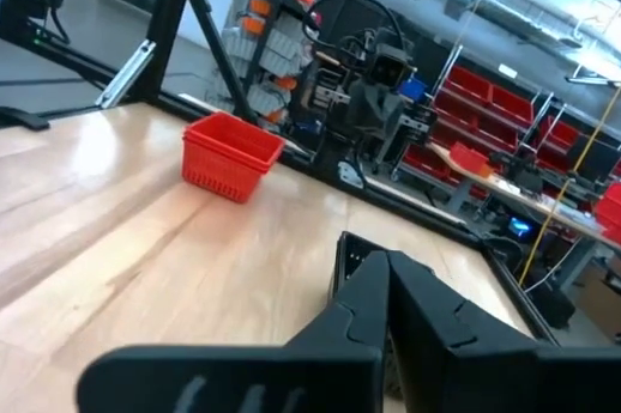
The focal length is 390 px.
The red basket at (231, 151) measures 10.4 cm across.
